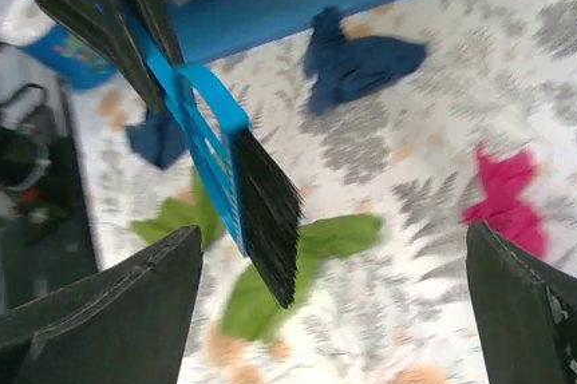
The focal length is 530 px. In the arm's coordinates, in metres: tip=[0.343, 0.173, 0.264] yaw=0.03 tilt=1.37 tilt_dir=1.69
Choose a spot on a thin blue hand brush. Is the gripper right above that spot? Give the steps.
Thin blue hand brush: at (256, 201)
Going straight down, the gripper lands at: (491, 357)
Gap right in the image ≈ -0.030 m
Gap up in the image ≈ 0.019 m
Image right, in the arm's axes = (cos(yaw), sin(yaw)) = (cos(0.03), sin(0.03)) = (1.000, 0.030)
Image up, in the arm's axes = (-sin(yaw), cos(yaw)) = (-0.030, 1.000)
Move = gap right × image right + gap up × image up = -0.030 × (1.000, 0.030) + 0.019 × (-0.030, 1.000) = (-0.031, 0.018) m
Target = tip + move = (0.343, 0.173) + (-0.031, 0.018) = (0.312, 0.191) m
Distance to move = √((-0.031)² + 0.018²) = 0.036 m
Lined up (within 0.02 m)? 0.036 ≥ 0.02, so no
